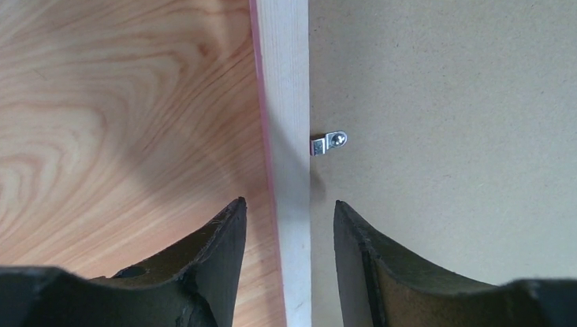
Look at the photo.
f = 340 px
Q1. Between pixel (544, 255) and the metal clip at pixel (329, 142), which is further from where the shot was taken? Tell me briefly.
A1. My answer is pixel (544, 255).

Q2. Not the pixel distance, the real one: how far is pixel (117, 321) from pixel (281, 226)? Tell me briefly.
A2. 11.5 centimeters or so.

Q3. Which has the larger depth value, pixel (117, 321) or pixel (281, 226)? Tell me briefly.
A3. pixel (281, 226)

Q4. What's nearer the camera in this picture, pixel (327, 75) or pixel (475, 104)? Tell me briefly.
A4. That's pixel (327, 75).

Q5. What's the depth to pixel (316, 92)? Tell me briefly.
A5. Its depth is about 13.3 centimeters.

